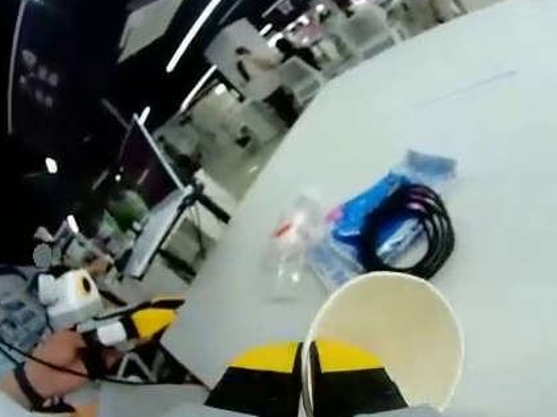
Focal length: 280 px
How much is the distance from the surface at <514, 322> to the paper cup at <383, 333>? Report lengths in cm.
13.9 centimetres

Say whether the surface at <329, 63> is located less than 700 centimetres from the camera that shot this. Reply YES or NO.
YES

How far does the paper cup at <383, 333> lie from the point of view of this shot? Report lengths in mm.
114 millimetres

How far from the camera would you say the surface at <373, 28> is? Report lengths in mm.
2118 millimetres

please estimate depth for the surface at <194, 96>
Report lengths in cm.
502.3 centimetres

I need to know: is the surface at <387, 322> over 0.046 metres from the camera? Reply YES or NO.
YES

